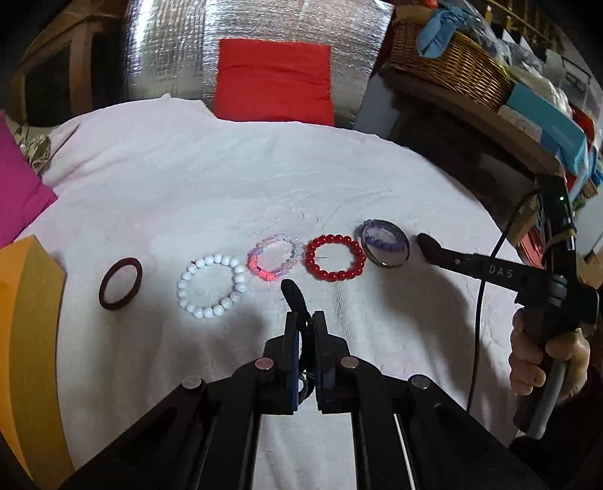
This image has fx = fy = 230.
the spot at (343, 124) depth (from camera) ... 903 millimeters
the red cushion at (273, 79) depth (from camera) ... 572 millimeters
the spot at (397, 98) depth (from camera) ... 832 millimeters
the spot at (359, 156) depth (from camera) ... 447 millimeters
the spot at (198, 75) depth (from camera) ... 599 millimeters
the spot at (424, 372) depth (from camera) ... 166 millimeters
